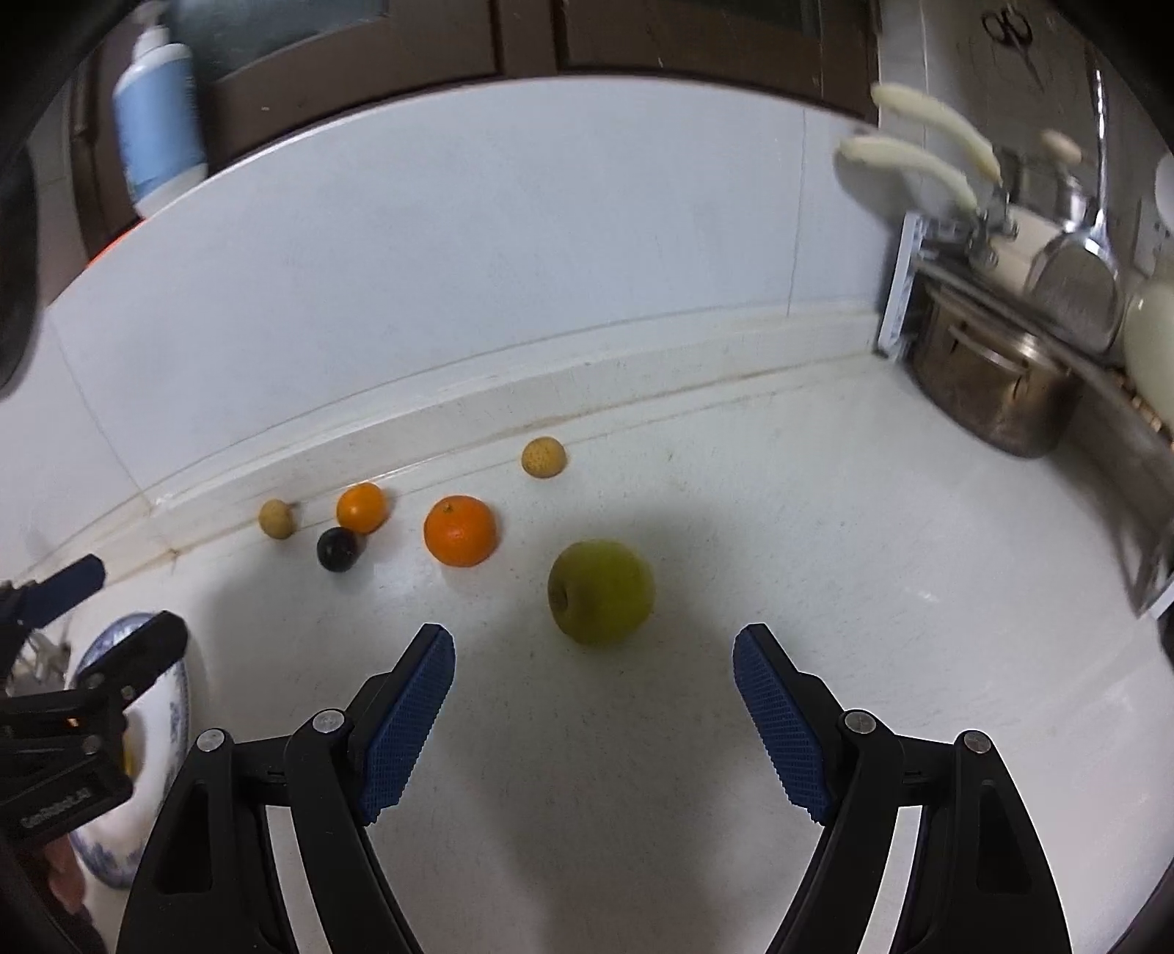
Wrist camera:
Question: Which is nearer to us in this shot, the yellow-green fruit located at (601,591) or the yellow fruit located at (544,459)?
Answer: The yellow-green fruit

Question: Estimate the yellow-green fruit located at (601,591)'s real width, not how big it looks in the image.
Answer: Roughly 2 inches

